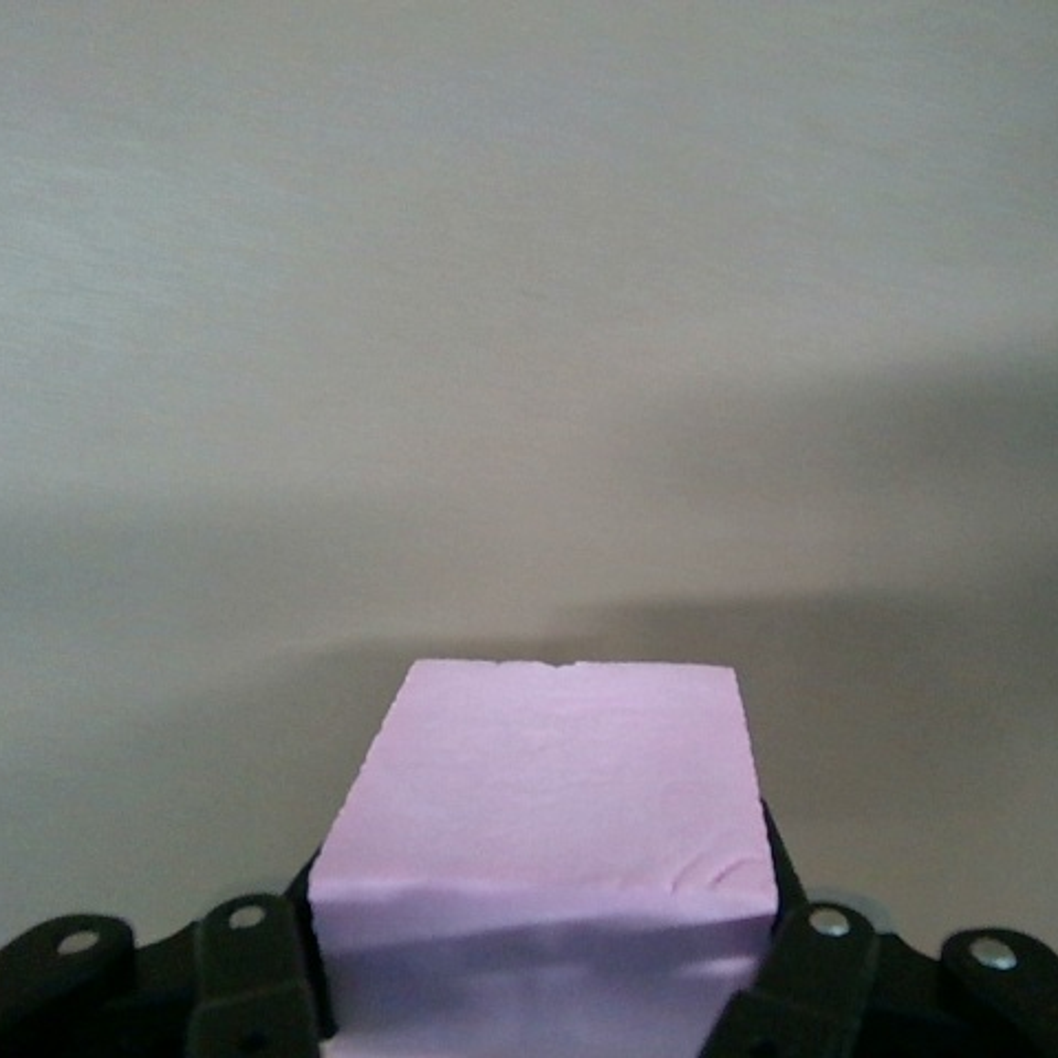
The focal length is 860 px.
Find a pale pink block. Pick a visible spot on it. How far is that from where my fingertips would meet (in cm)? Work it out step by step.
Where the fingertips would meet: pixel (561, 861), depth ≈ 16.4 cm
Pale pink block: pixel (543, 880), depth ≈ 11.0 cm
Ahead = object depth - fingertip depth = 11.0 - 16.4 = -5.4 cm
Right of the fingertips ≈ 0.1 cm
Down from the fingertips ≈ -1.8 cm
Straight-line distance = √(ahead² + right² + down²) = √((-5.4)² + 0.1² + (-1.8)²) = 5.7 cm
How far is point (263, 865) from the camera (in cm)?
23.8
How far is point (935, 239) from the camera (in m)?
0.214
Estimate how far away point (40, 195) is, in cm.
19.7
